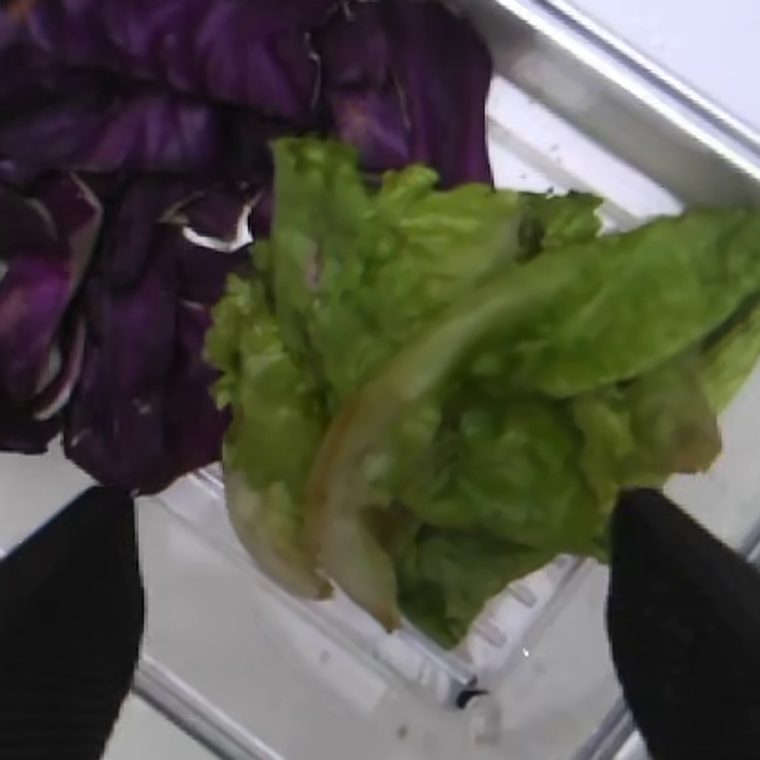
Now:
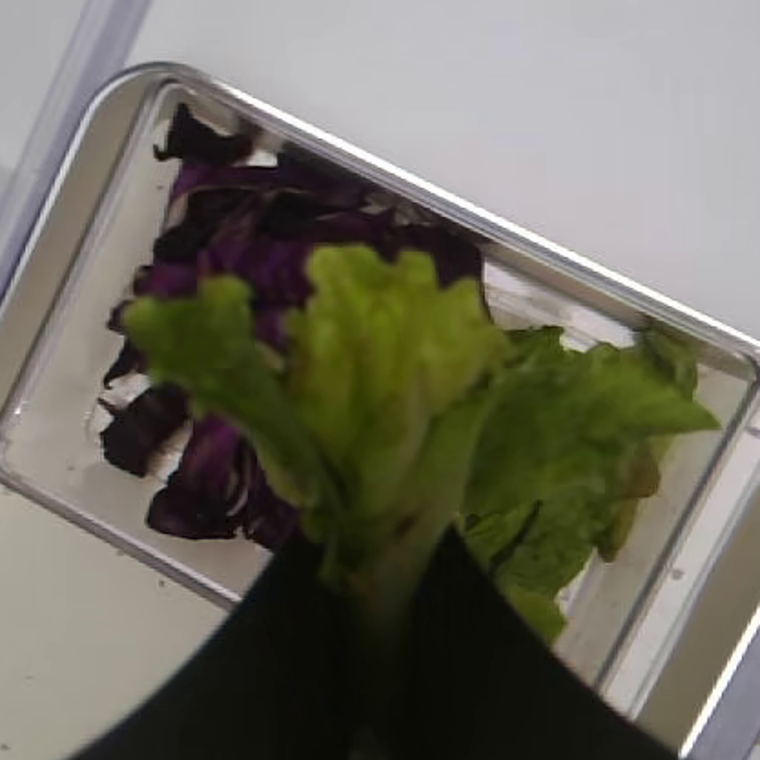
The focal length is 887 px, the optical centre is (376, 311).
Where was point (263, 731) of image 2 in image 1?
on the gripper
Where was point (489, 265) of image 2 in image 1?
[500, 82]
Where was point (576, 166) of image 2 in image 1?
out of view
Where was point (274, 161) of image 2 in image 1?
out of view
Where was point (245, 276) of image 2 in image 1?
[99, 27]
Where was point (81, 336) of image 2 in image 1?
out of view
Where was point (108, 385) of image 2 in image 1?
out of view
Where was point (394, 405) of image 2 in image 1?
moved
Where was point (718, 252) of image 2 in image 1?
out of view
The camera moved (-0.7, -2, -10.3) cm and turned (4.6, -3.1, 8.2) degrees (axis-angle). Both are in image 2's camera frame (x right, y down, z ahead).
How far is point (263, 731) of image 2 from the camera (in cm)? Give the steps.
Same point in image 1: it moves with the camera, so can't triangulate
Depth ≈ 6.7 cm
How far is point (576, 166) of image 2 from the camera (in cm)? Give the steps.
Same point in image 1: out of view, so can't triangulate
Depth ≈ 29.1 cm
